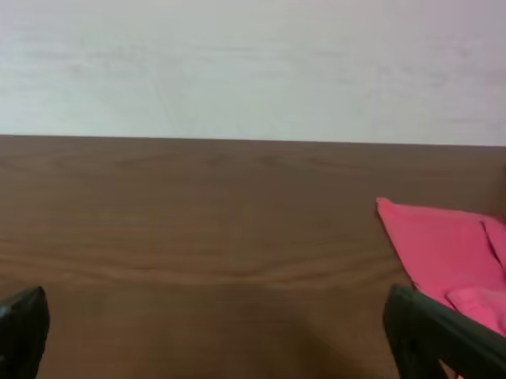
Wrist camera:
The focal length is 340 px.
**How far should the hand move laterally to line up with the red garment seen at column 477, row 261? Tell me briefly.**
Should be 26.7 cm right.

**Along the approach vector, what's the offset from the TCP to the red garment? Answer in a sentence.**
I'd say 21.2 cm.

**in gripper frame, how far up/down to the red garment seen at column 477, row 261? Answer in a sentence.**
Move the gripper 14.0 cm down.

